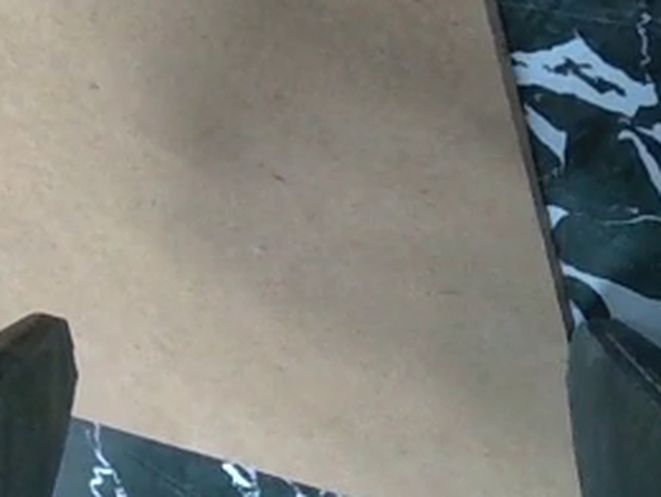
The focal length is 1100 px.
- Which is farther from the spot the photo was taken from, the spot at (571, 254) or the spot at (219, 181)?
- The spot at (219, 181).
- Which is farther from the spot the photo was taken from, the spot at (178, 183) or the spot at (241, 493)?
- The spot at (241, 493).
- Which is farther from the spot the photo was taken from, the spot at (183, 59) or the spot at (386, 399)?
- The spot at (386, 399).
- Range to the spot at (462, 356)?
- Roughly 16.6 centimetres.
